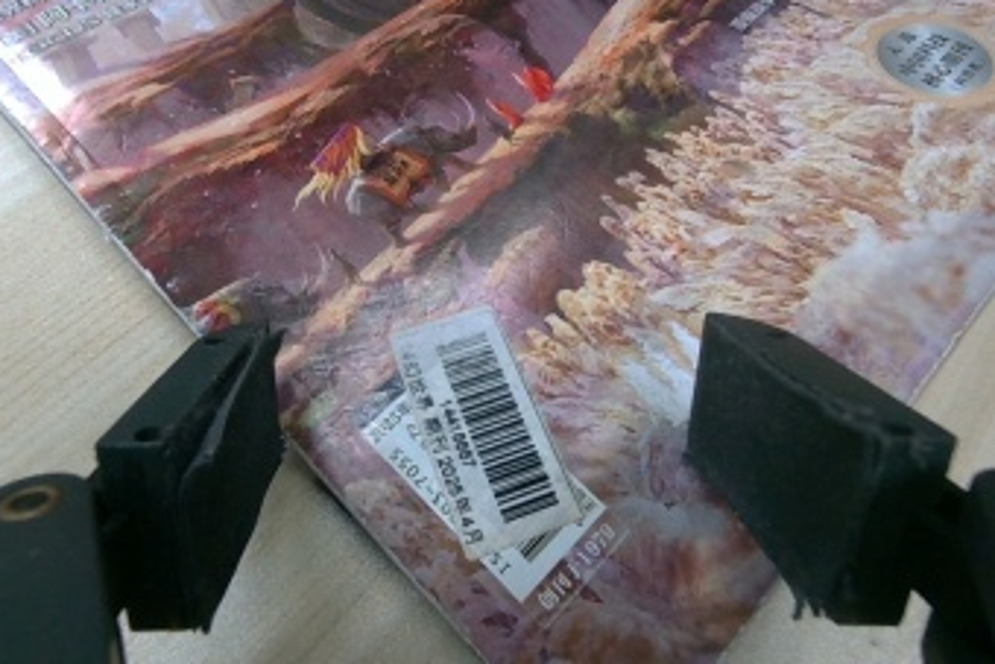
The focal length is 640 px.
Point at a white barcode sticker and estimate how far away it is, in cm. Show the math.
Pixel: (498, 466)
Edges: (441, 323), (525, 538)
Size in the image = √((525 - 441)² + (538 - 323)²) = 231 px
Physical size ≈ 3.8 cm
Depth = focal length · physical size / size in the image = 640 · 3.8 / 231 = 10.5 cm
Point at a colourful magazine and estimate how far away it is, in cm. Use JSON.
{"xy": [469, 165], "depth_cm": 13.1}
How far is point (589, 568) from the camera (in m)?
0.094
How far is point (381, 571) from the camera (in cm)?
9.9
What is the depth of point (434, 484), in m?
0.100
